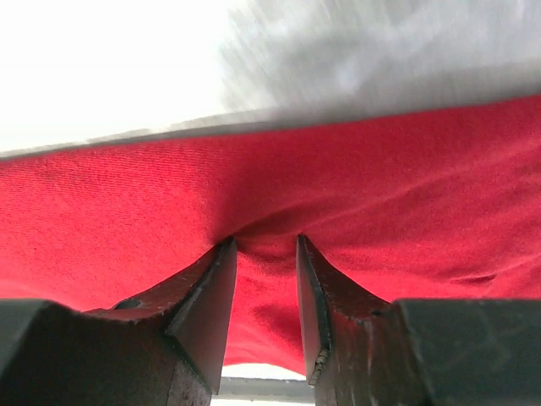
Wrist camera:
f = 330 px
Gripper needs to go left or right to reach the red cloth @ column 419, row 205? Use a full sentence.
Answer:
With the gripper as reference, the red cloth sits to the right.
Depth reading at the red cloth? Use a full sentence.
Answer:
From where the picture was taken, the red cloth is about 0.125 meters away.
